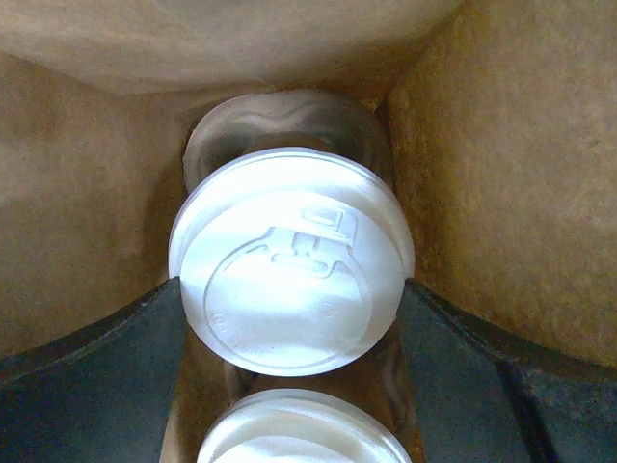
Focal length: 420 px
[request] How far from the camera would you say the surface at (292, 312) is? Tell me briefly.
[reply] Looks like 11.3 cm.
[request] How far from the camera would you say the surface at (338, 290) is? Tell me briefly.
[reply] Looks like 11.2 cm.
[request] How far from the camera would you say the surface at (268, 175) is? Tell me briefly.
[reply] Looks like 10.7 cm.
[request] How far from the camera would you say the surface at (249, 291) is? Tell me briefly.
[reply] Looks like 11.1 cm.
